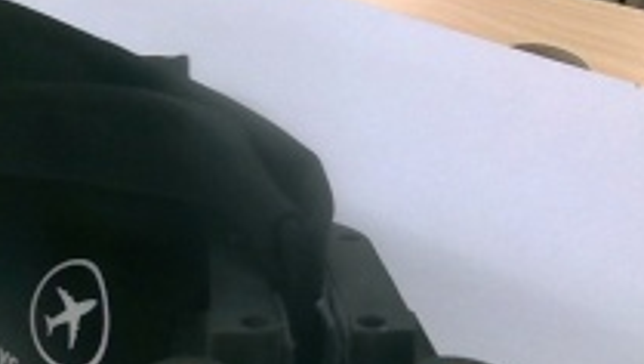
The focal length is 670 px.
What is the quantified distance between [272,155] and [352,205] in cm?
15.0

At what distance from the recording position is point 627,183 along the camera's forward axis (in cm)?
27.8

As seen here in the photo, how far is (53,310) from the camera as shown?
0.485 feet

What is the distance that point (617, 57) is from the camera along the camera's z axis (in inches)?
14.48

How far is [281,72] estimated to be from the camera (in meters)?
0.331

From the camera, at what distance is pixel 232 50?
0.344m

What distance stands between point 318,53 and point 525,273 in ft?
0.506

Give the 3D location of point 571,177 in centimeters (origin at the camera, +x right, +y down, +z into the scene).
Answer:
(9.6, -0.1, 28.1)

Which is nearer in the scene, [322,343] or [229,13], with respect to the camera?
[322,343]

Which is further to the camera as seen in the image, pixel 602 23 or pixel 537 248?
pixel 602 23

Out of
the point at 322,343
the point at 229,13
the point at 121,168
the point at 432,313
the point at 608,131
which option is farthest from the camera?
the point at 229,13

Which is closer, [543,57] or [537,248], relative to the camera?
[537,248]

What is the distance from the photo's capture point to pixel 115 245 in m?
0.129

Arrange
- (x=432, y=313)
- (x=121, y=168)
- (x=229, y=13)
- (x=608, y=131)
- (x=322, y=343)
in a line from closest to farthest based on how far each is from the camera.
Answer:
(x=322, y=343), (x=121, y=168), (x=432, y=313), (x=608, y=131), (x=229, y=13)

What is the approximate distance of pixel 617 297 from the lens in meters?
0.238

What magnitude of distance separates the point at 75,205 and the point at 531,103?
23.1cm

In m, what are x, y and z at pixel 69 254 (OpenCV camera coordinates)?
(-0.055, 0.016, 0.140)

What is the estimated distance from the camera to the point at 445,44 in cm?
34.7

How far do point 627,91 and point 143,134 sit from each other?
261mm

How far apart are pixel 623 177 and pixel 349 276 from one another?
0.222 metres

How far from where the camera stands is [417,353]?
78 millimetres

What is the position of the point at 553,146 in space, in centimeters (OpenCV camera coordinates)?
(9.3, -1.4, 29.4)

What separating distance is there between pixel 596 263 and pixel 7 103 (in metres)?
0.203
